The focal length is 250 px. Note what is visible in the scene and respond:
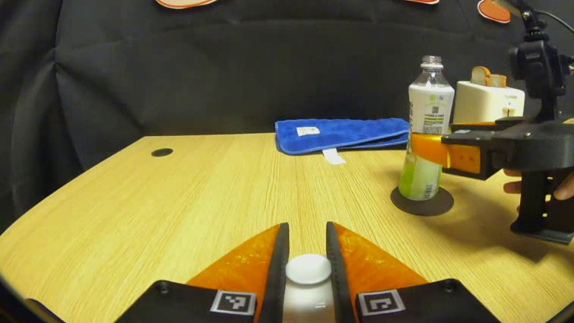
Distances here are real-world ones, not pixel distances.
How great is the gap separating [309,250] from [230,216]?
0.122 metres

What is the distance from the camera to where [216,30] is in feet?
1.584

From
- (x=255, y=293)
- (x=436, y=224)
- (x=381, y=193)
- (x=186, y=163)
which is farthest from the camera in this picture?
(x=186, y=163)

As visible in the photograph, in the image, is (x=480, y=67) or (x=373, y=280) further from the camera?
(x=480, y=67)

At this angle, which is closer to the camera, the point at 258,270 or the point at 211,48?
the point at 258,270

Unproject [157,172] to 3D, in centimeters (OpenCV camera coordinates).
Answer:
(-25.7, 3.4, 43.8)

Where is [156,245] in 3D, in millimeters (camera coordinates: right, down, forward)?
(-158, 121, 252)

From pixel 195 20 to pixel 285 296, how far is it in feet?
2.037

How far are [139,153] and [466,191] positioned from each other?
678mm

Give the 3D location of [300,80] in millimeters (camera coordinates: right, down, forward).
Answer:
(31, -219, 549)

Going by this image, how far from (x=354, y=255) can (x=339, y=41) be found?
530 mm

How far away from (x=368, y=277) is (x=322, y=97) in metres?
0.532

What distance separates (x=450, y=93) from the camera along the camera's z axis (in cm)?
21.6

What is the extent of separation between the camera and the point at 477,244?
200 mm

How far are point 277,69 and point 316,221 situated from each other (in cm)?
41.3

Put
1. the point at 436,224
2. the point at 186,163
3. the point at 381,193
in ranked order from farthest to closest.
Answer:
the point at 186,163
the point at 381,193
the point at 436,224

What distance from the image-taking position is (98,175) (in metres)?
0.402

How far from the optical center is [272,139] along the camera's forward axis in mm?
599

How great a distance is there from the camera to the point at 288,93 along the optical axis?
0.569m

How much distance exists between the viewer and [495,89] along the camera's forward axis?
32.6cm

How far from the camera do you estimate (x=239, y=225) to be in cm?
30.0

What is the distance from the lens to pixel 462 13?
38.0 cm
